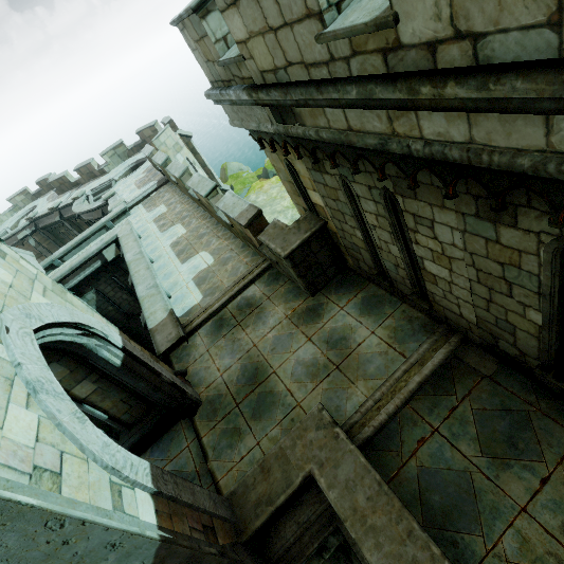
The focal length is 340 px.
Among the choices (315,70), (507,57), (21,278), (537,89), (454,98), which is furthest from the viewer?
(21,278)

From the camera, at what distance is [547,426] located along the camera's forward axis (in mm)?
4590

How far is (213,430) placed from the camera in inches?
280

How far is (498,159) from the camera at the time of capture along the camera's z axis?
2.53 meters

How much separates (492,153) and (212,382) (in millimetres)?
7129

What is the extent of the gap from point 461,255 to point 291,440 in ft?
12.4

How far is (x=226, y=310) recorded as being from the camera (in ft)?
31.0

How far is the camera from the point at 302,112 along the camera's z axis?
4.47m

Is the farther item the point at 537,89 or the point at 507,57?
the point at 507,57

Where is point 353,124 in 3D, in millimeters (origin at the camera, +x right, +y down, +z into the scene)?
(824, -1803, 3725)

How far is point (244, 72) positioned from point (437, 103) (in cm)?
356

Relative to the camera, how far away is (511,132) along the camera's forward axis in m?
2.32

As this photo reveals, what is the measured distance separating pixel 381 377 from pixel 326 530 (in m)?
2.45

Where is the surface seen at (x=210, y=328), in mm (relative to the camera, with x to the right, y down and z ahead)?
(-1913, 1226, 9288)

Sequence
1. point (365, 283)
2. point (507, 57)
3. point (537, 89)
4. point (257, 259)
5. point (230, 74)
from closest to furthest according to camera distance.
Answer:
point (537, 89), point (507, 57), point (230, 74), point (365, 283), point (257, 259)

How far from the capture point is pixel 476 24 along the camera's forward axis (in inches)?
78.5

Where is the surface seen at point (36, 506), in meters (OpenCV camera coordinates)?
(-1.89, 1.73, 2.84)

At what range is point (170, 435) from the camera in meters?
7.56

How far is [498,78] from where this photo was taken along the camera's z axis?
199 centimetres

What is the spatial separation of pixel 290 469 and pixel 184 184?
1280cm

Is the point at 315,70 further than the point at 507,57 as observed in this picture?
Yes

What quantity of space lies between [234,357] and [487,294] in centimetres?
561

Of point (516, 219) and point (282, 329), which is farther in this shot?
point (282, 329)
